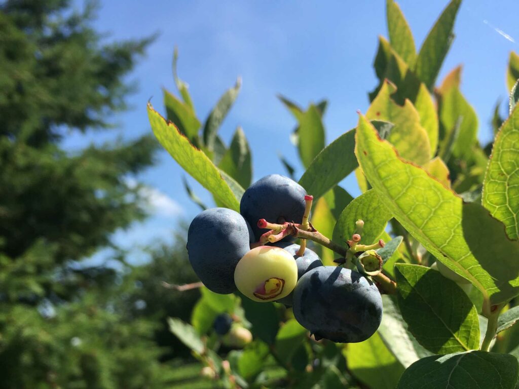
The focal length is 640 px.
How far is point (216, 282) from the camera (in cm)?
11.9
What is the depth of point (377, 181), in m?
0.095
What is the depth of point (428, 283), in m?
0.121
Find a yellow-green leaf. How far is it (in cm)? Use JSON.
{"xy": [192, 159], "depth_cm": 12.2}
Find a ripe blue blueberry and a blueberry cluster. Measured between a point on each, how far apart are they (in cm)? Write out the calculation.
Ripe blue blueberry: at (337, 304), depth ≈ 11.0 cm
Blueberry cluster: at (281, 264), depth ≈ 11.1 cm
Gap across the image ≈ 1.2 cm
Depth gap = 11.1 - 11.0 = 0.1 cm
Straight-line distance = √(gap across the image² + depth gap²) = √(1.2² + 0.1²) = 1.2 cm
